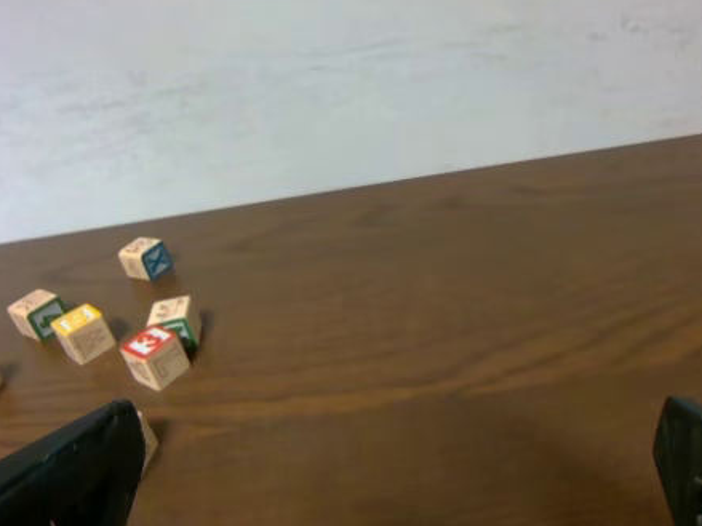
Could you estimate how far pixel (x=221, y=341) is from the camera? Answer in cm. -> 40.8
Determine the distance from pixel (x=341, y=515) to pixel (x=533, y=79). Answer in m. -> 0.481
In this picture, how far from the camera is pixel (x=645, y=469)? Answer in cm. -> 25.3
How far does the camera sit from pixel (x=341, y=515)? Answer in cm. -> 26.7
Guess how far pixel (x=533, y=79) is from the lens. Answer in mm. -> 551
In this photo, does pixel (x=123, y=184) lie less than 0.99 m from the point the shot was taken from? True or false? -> True
